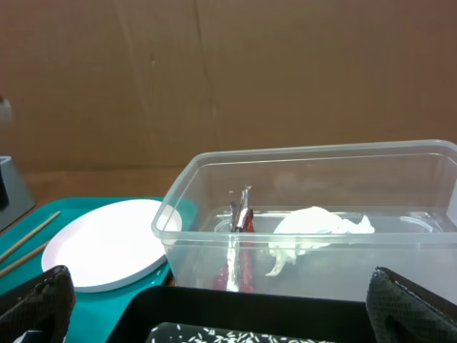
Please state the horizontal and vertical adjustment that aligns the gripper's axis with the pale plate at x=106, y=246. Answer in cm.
left by 15.5 and down by 19.6

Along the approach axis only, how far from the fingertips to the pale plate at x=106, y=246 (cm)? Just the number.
26.5

